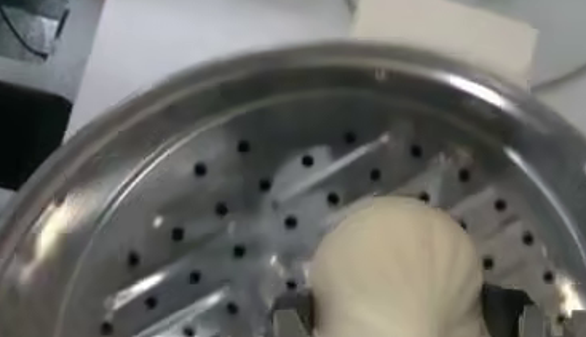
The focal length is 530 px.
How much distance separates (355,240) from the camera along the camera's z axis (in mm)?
225

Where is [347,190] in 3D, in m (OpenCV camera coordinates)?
(0.028, 0.011, 0.265)

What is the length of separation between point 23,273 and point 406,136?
0.176 m

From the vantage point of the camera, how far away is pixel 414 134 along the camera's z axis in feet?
0.819

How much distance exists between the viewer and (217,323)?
27.1 centimetres

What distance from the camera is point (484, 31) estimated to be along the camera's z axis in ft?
0.709

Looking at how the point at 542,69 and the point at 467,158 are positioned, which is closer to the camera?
the point at 467,158

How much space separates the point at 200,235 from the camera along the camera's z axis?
0.894 feet

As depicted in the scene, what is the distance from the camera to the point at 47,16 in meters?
1.030

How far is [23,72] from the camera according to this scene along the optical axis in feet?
3.193

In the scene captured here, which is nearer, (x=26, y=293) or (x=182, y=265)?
(x=26, y=293)

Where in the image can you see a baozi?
[393, 269]

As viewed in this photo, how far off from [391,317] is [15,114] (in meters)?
0.850

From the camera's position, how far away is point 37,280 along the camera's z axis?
9.95 inches

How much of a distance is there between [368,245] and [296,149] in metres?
0.067

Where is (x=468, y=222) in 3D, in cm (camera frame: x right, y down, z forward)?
(8.9, 2.8, 25.6)
